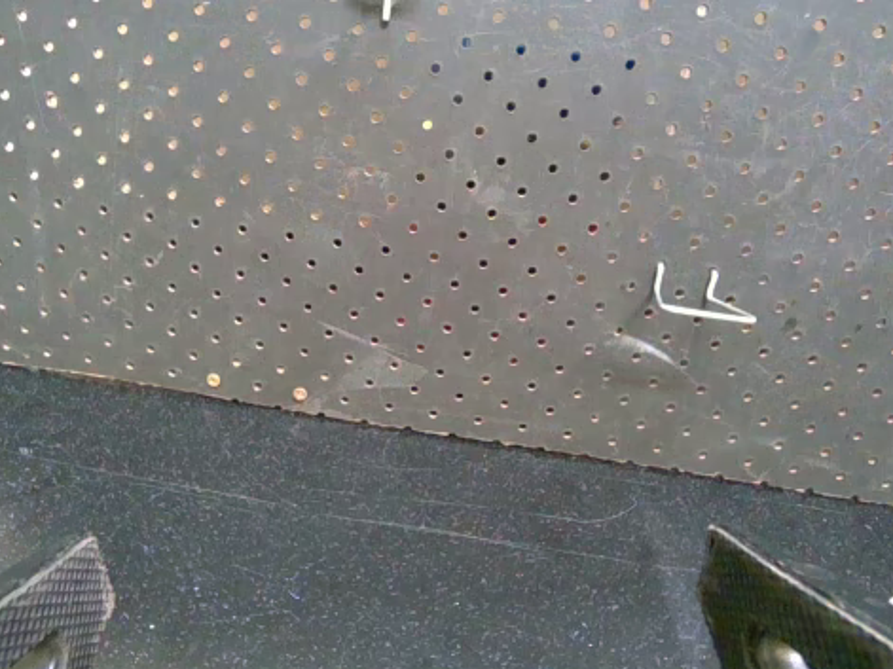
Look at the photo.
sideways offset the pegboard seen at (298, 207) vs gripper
left: 64 millimeters
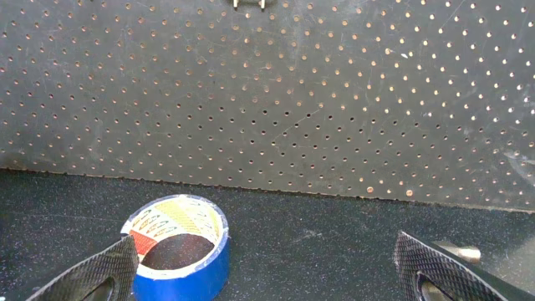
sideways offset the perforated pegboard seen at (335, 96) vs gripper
right: 75 millimeters
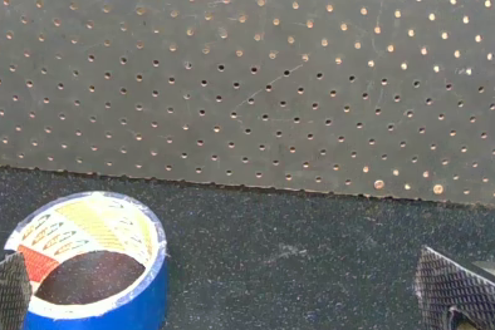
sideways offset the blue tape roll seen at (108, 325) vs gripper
left: 58 millimeters
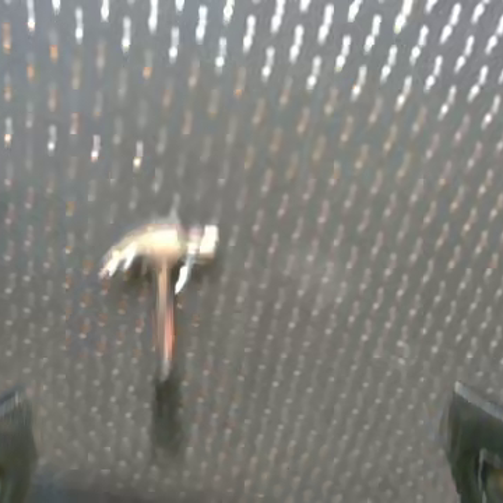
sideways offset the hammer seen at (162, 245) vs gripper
left: 52 millimeters
